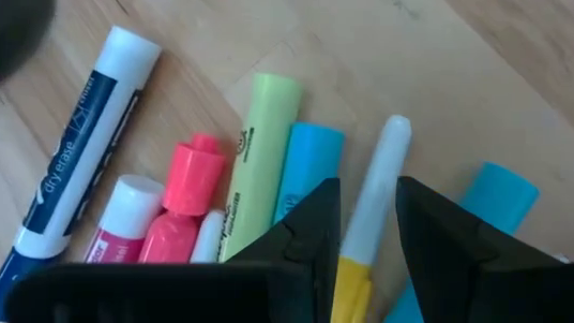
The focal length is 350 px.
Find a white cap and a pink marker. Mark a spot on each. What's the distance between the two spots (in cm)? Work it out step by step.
White cap: at (134, 206), depth ~ 12.3 cm
Pink marker: at (198, 163), depth ~ 12.3 cm
Difference in the image plane ~ 2.8 cm
Depth difference = 12.3 - 12.3 = 0.0 cm
Total distance = sqrt(difference in the image plane**2 + depth difference**2) = sqrt(2.8**2 + 0.0**2) = 2.8 cm
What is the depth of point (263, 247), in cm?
6.3
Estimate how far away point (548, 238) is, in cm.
11.6
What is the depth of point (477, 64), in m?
0.125
